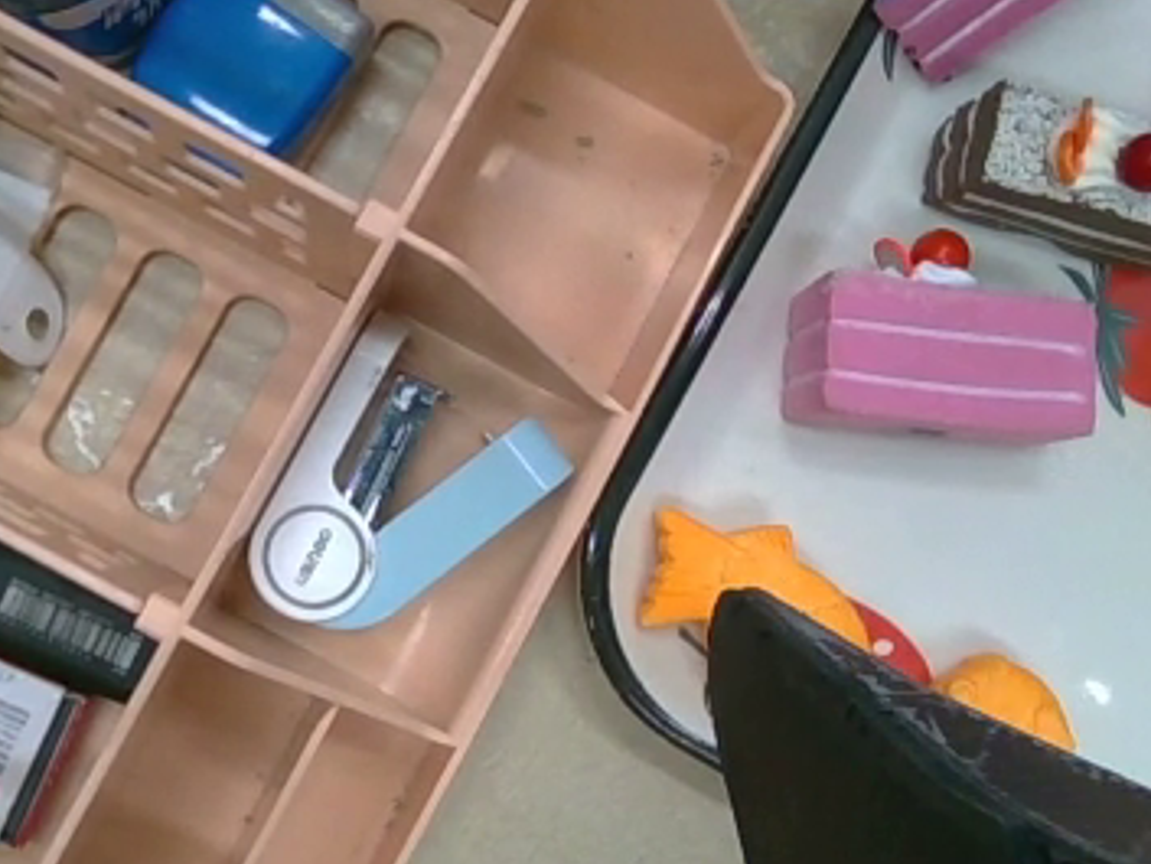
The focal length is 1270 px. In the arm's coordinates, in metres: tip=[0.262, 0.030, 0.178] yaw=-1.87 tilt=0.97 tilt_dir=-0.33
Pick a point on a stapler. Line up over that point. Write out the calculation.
Stapler: at (334, 565)
Going straight down, the gripper lands at: (324, 605)
Gap right in the picture ~ 0.002 m
Gap up in the picture ~ 0.008 m
Picture right, in the arm's axes = (cos(yaw), sin(yaw)) = (cos(-1.87), sin(-1.87)) = (-0.295, -0.956)
Picture up, in the arm's axes = (-sin(yaw), cos(yaw)) = (0.956, -0.295)
Move = gap right * picture right + gap up * picture up = 0.002 * (-0.295, -0.956) + 0.008 * (0.956, -0.295) = (0.007, -0.004) m
New position = tip + move = (0.262, 0.030) + (0.007, -0.004) = (0.269, 0.026) m
Length of the move = sqrt(0.007**2 + (-0.004)**2) = 0.008 m
Already lined up (within 0.02 m)? 0.008 < 0.02, so yes
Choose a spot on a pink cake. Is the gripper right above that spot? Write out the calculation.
Pink cake: at (891, 353)
Going straight down, the gripper lands at: (324, 605)
Gap right in the picture ~ 0.130 m
Gap up in the picture ~ 0.057 m
Picture right, in the arm's axes = (cos(yaw), sin(yaw)) = (cos(-1.87), sin(-1.87)) = (-0.295, -0.956)
Picture up, in the arm's axes = (-sin(yaw), cos(yaw)) = (0.956, -0.295)
Move = gap right * picture right + gap up * picture up = 0.130 * (-0.295, -0.956) + 0.057 * (0.956, -0.295) = (0.016, -0.141) m
New position = tip + move = (0.262, 0.030) + (0.016, -0.141) = (0.278, -0.111) m
Length of the move = sqrt(0.016**2 + (-0.141)**2) = 0.142 m
Lined up (within 0.02 m)? 0.142 >= 0.02, so no
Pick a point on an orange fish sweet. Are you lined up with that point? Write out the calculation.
Orange fish sweet: at (702, 559)
Going straight down, the gripper lands at: (324, 605)
Gap right in the picture ~ 0.088 m
Gap up in the picture ~ 0.009 m
Picture right, in the arm's axes = (cos(yaw), sin(yaw)) = (cos(-1.87), sin(-1.87)) = (-0.295, -0.956)
Picture up, in the arm's axes = (-sin(yaw), cos(yaw)) = (0.956, -0.295)
Move = gap right * picture right + gap up * picture up = 0.088 * (-0.295, -0.956) + 0.009 * (0.956, -0.295) = (-0.017, -0.087) m
New position = tip + move = (0.262, 0.030) + (-0.017, -0.087) = (0.245, -0.057) m
Length of the move = sqrt((-0.017)**2 + (-0.087)**2) = 0.089 m
Lined up (within 0.02 m)? 0.089 >= 0.02, so no
